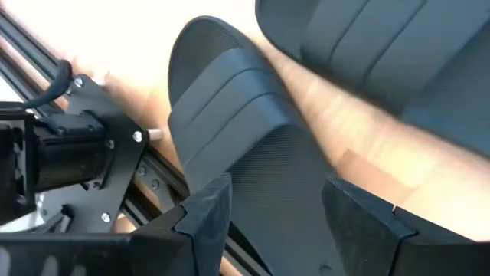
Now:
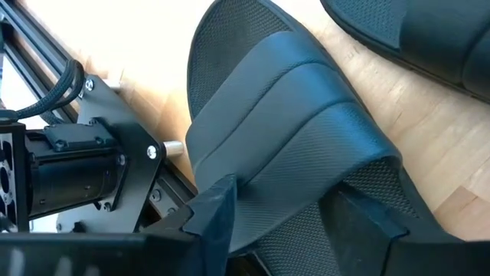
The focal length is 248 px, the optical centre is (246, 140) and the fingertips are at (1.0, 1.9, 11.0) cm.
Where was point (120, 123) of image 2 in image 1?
[108, 114]
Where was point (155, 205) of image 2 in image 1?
[139, 181]
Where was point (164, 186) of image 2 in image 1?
[148, 163]
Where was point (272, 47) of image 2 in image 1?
[227, 59]
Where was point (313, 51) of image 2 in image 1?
[253, 62]
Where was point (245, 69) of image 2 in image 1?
[210, 73]
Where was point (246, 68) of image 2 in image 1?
[210, 73]
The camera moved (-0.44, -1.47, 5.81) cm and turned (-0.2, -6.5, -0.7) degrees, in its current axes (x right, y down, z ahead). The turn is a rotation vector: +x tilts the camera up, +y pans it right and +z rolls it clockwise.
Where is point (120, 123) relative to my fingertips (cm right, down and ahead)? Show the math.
Same point in image 1: (108, 114)
Lens distortion: small
With the camera's turn undone = (108, 114) rotated by (0.2, 6.5, 0.7) degrees = (143, 113)
Shift in x = 143 - 120 = 23 px
Pixels from centre = 143 - 246 = -103 px
Depth = (focal length * move right - pixels from centre * move ahead) / shift = (248 * (-0.44) - (-103) * 5.81) / 23 = (-109.12 - (-598.43)) / 23 = 489.31 / 23 = 21.3 cm
Right of the camera = (x - centre x) * depth / focal length = (120 - 246) * 21.3 / 248 = -10.8 cm
Down from the camera = (y - centre y) * depth / focal length = (123 - 140) * 21.3 / 248 = -1.5 cm
From the fingertips = (right, down, depth) - fingertips = (-10.8, -1.5, 21.3) - (1.0, 1.9, 11.0) = (-11.8, -3.4, 10.3) cm
If I closed now, would that point be between the fingertips? no
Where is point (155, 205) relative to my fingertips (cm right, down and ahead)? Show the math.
Same point in image 1: (139, 181)
Lens distortion: small
With the camera's turn undone = (139, 181) rotated by (0.2, 6.5, 0.7) degrees = (171, 177)
Shift in y = 177 - 205 = -28 px
Pixels from centre = 177 - 140 = 37 px
Depth = (focal length * move down - pixels from centre * move ahead) / shift = (248 * (-1.47) - 37 * 5.81) / (-28) = (-364.56 - 214.97) / (-28) = -579.53 / (-28) = 20.7 cm
Right of the camera = (x - centre x) * depth / focal length = (155 - 246) * 20.7 / 248 = -7.6 cm
Down from the camera = (y - centre y) * depth / focal length = (205 - 140) * 20.7 / 248 = 5.4 cm
From the fingertips = (right, down, depth) - fingertips = (-7.6, 5.4, 20.7) - (1.0, 1.9, 11.0) = (-8.6, 3.5, 9.7) cm
If I closed now, would that point be between the fingertips? no
